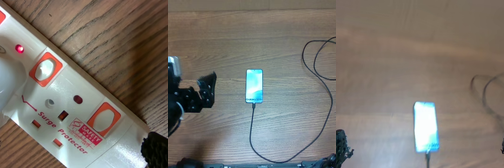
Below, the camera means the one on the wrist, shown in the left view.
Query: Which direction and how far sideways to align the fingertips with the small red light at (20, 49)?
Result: left 3.8cm
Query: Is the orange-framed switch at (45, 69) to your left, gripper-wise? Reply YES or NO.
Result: YES
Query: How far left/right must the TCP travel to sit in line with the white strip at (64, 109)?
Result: left 0.6cm
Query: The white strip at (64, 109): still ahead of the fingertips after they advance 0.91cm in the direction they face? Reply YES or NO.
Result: YES
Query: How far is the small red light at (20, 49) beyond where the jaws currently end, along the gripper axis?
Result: 3.6cm
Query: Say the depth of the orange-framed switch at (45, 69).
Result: 10.8cm
